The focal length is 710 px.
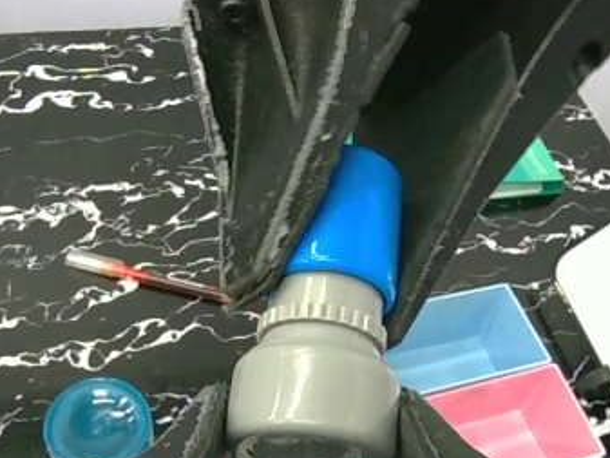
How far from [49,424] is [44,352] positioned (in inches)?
4.55

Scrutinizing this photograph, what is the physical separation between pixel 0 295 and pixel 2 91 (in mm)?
233

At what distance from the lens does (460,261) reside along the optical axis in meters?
0.646

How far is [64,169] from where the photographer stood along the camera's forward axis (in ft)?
2.117

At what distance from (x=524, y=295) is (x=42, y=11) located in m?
0.572

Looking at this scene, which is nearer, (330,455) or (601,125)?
(330,455)

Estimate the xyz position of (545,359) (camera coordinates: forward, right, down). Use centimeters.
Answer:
(50.7, 17.6, 9.5)

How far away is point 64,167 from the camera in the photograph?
0.647m

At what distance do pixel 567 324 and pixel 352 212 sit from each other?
53.8 centimetres

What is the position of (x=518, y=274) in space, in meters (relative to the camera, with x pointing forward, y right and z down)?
(0.647, 0.196, 0.042)

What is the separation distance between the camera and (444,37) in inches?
6.87

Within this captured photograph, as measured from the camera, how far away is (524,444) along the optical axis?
53.5 centimetres

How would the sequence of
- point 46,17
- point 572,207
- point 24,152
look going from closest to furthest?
point 24,152 → point 572,207 → point 46,17

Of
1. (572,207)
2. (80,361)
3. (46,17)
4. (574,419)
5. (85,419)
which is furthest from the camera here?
(46,17)

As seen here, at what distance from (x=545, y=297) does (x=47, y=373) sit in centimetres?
42.7

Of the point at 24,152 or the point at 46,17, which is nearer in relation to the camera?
the point at 24,152

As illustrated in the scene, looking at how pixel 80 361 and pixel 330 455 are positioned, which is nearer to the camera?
pixel 330 455

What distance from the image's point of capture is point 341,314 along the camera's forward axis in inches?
5.06

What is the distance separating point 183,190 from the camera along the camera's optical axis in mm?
649

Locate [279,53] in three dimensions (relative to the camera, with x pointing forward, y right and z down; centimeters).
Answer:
(15.2, -0.5, -3.6)

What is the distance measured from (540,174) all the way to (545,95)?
0.578 meters

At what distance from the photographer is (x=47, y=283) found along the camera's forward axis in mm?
569

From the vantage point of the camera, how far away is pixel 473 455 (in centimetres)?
10.1
